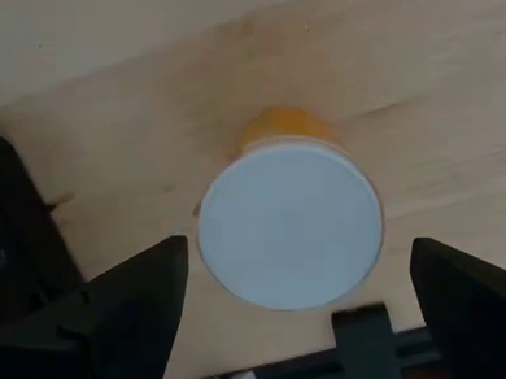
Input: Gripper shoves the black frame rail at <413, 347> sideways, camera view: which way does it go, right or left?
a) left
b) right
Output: b
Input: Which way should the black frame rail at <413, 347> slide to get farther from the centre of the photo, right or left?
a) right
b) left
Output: a
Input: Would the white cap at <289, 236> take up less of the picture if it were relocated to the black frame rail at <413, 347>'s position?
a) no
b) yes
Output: b
